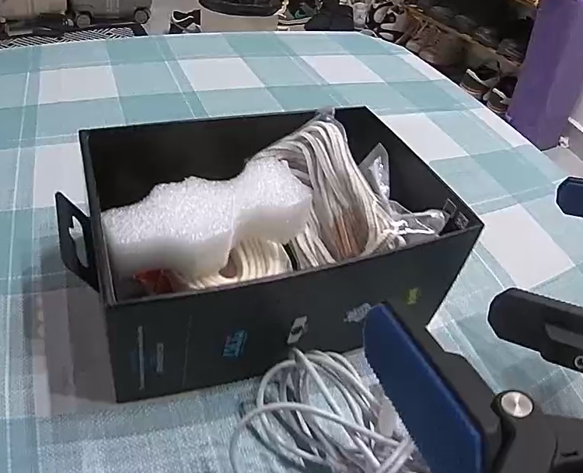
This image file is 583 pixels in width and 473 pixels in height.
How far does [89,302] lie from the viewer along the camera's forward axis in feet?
0.770

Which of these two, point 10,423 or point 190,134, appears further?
point 190,134

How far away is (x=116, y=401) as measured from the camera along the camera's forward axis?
19.8cm

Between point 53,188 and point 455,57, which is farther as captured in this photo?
point 455,57

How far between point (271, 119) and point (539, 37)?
4.430 feet

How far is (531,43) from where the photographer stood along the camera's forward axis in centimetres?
128.2

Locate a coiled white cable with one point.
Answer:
(332, 447)

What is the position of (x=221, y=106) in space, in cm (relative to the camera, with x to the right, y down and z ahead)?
(-6.1, -11.7, 41.5)

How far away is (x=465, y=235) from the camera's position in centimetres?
21.8

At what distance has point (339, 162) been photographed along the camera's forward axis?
25.2 cm

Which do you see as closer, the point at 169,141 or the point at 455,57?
the point at 169,141

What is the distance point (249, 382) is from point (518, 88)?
58.53 inches

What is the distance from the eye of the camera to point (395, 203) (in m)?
0.260

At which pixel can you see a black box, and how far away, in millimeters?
(246,331), 191 millimeters

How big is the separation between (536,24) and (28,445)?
1.555m

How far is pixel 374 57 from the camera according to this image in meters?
0.572

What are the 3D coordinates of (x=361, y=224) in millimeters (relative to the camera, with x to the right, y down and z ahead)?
(36, -6, 242)

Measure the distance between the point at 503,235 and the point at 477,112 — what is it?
0.710ft

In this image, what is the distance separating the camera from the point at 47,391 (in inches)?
7.53
